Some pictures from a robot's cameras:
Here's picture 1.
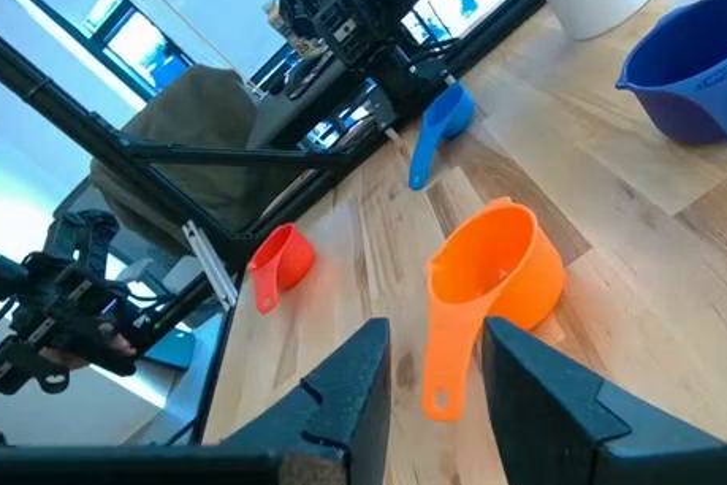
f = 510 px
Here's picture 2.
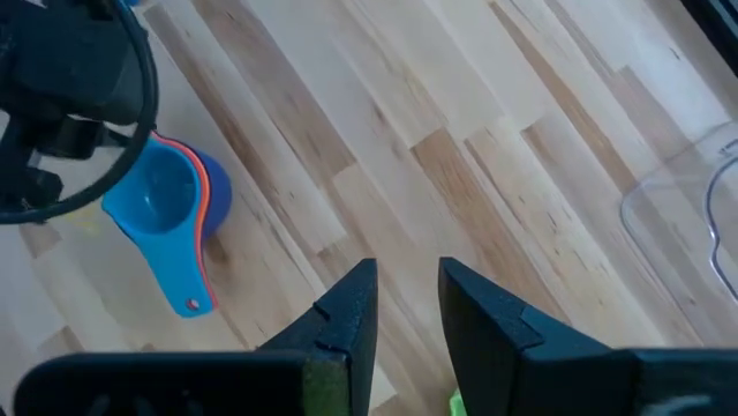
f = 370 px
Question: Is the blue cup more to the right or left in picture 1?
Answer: right

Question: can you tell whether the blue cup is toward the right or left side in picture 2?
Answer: left

